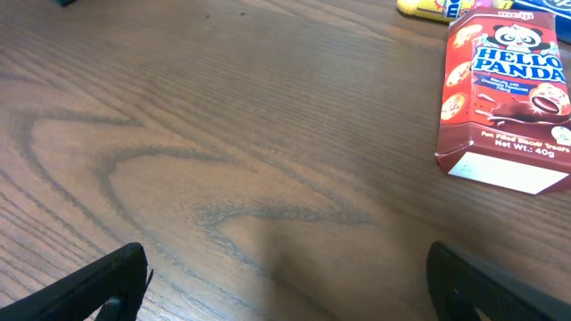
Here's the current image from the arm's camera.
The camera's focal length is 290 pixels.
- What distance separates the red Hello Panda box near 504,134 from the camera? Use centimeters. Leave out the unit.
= 17.2
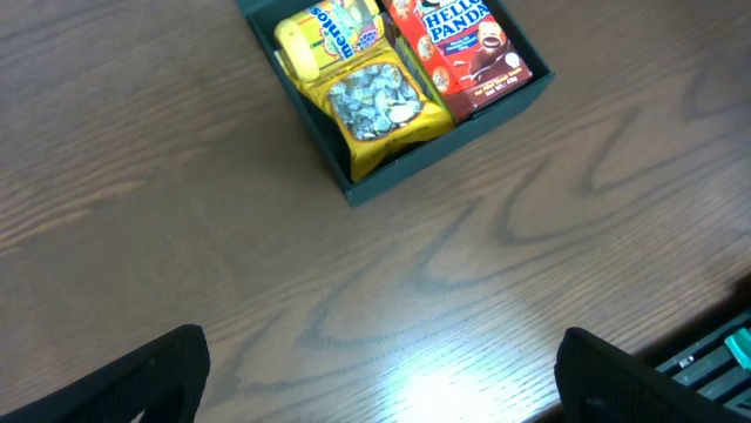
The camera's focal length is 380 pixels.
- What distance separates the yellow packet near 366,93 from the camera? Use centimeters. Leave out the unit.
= 35.2
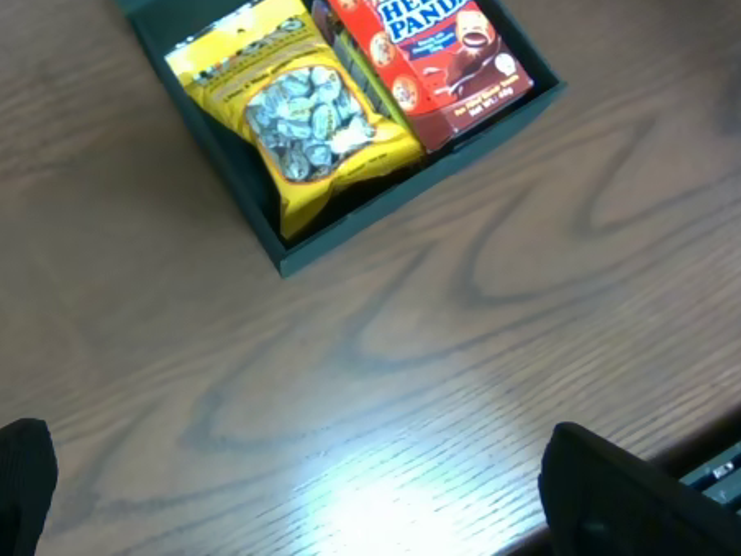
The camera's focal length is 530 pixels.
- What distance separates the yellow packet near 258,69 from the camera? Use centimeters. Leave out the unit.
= 35.8
